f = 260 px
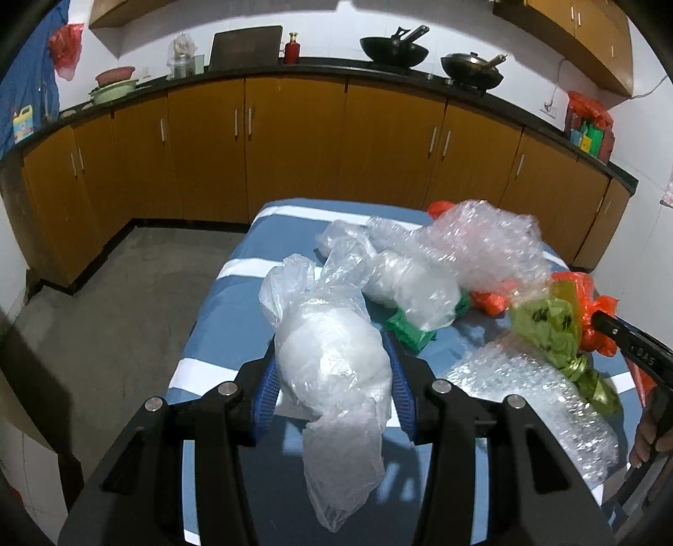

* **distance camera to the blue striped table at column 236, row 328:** 205mm
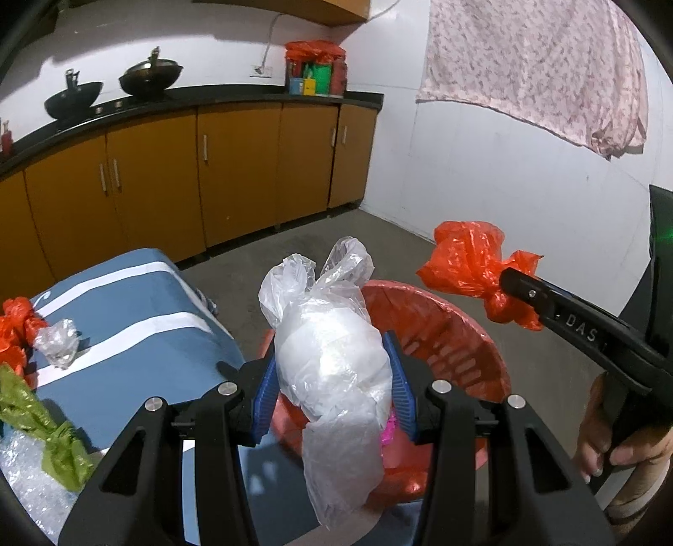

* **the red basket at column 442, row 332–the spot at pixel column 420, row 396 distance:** 302mm
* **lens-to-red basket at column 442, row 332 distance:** 342mm
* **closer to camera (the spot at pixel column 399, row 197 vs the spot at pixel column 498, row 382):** The spot at pixel column 498, row 382
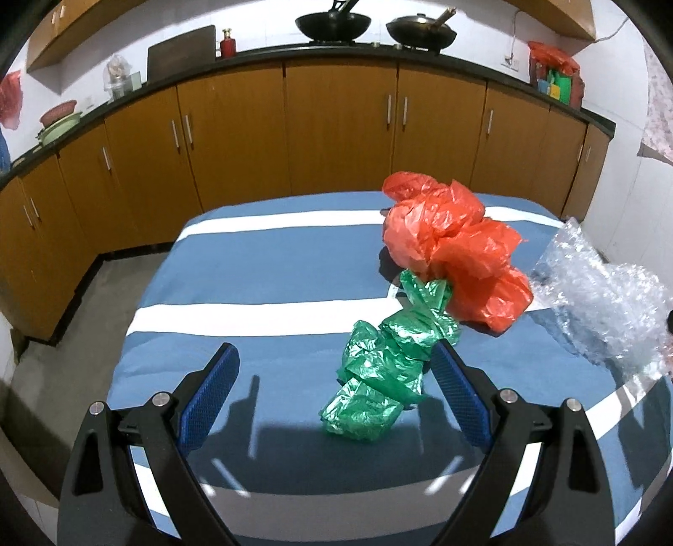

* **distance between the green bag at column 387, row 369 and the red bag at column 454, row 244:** 83mm
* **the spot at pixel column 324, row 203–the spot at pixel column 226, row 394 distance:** 248mm
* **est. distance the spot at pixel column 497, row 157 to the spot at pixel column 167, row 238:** 1505mm
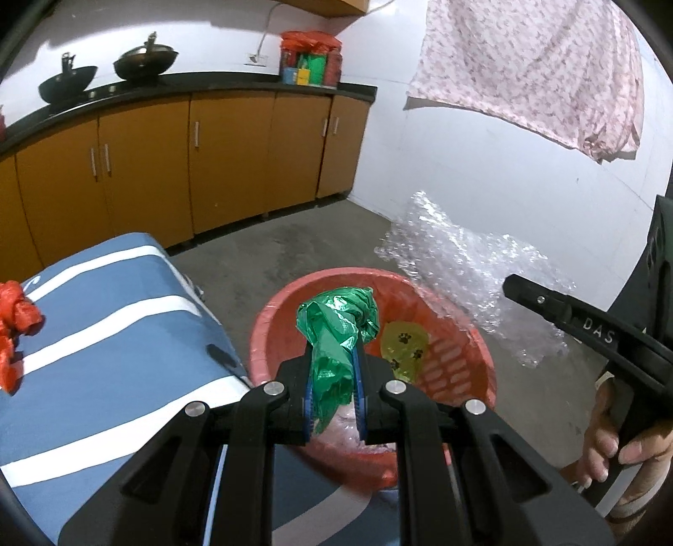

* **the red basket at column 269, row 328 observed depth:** 251mm
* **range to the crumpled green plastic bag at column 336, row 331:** 108mm
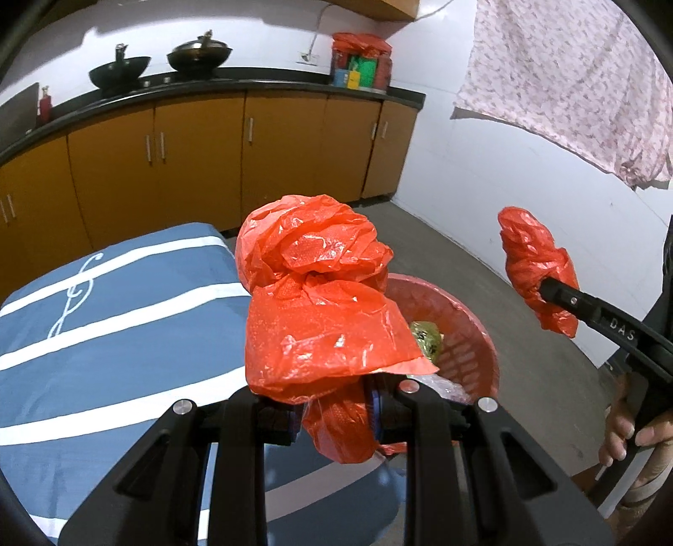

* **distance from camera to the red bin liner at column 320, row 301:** 82mm
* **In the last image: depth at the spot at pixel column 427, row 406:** 65mm
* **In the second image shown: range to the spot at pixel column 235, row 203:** 1122mm
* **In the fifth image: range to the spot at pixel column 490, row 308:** 1144mm
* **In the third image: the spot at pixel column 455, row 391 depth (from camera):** 84mm
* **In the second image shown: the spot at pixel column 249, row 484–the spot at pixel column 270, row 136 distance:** 1238mm
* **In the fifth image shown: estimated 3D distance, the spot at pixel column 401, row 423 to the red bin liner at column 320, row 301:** 45mm
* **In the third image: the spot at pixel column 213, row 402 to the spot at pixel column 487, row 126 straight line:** 1166mm
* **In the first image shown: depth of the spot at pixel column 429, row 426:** 62mm
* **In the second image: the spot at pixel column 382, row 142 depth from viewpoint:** 1544mm
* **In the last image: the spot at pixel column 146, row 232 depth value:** 893mm
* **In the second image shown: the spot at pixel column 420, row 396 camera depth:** 72mm
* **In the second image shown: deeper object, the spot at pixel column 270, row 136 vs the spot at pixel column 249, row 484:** The spot at pixel column 270, row 136
